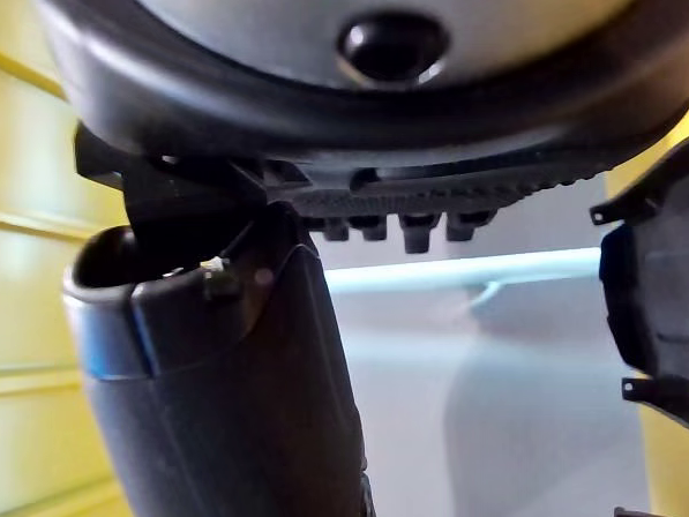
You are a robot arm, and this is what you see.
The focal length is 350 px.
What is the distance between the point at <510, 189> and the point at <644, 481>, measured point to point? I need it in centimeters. 18.5
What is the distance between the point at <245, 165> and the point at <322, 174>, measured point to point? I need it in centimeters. 1.5
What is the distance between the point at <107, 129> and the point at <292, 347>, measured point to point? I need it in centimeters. 5.1
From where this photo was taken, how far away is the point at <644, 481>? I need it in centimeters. 16.0
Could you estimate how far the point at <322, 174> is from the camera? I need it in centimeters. 7.2
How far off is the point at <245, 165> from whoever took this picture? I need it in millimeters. 69
